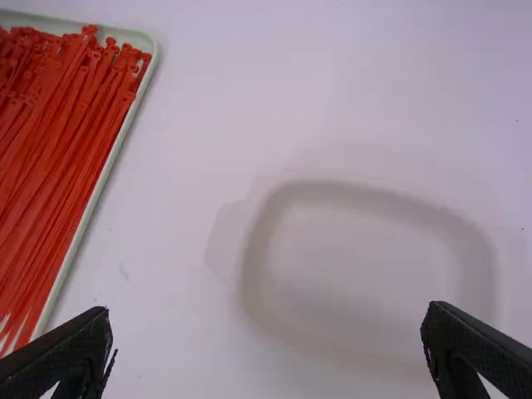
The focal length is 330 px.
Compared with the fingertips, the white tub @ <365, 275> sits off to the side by 0.081 meters to the right.
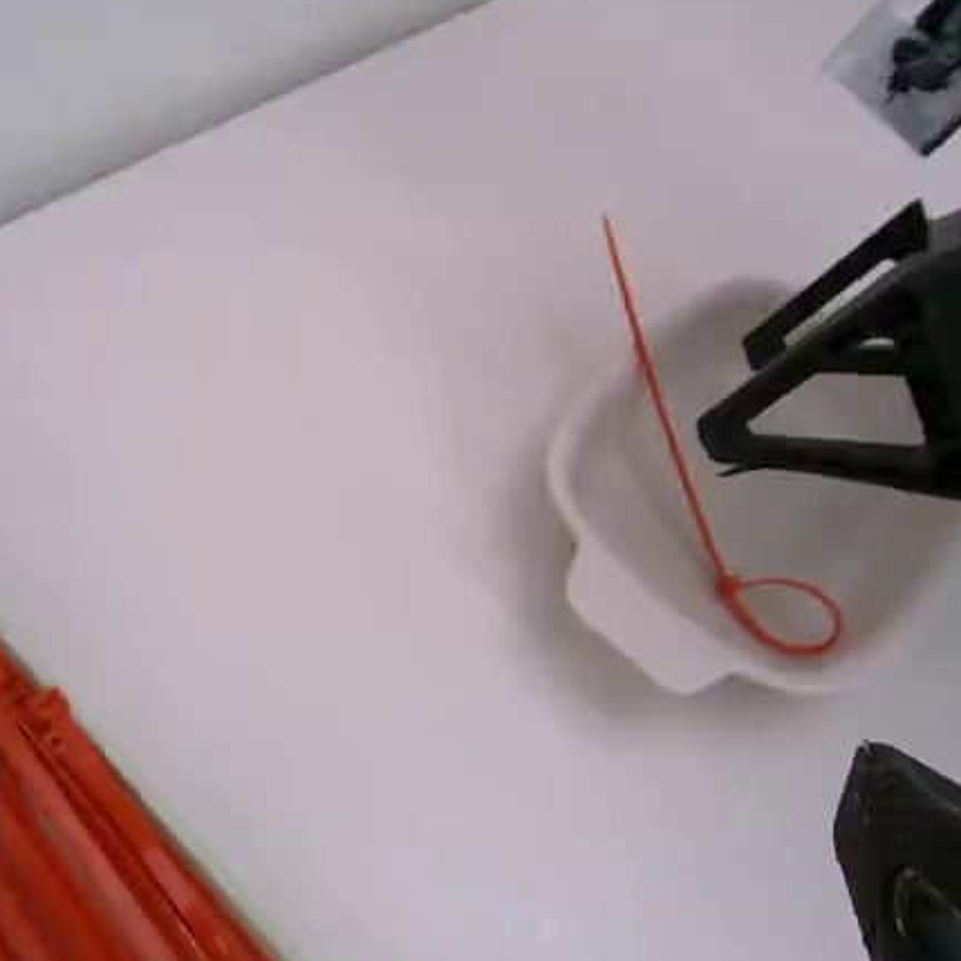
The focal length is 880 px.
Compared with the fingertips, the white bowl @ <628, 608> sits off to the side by 0.072 meters to the right.
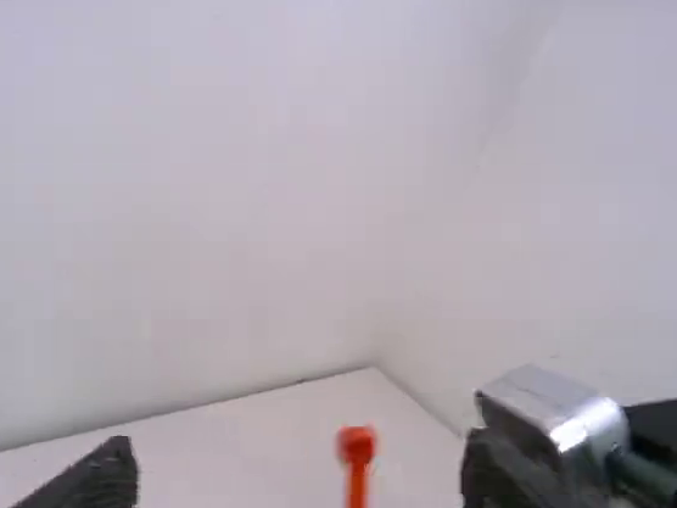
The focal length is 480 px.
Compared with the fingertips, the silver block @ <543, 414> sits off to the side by 0.075 meters to the right.
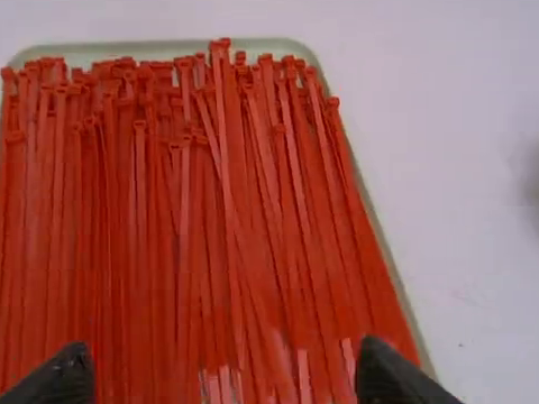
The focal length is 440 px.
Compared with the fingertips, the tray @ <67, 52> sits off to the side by 0.132 meters to the left.
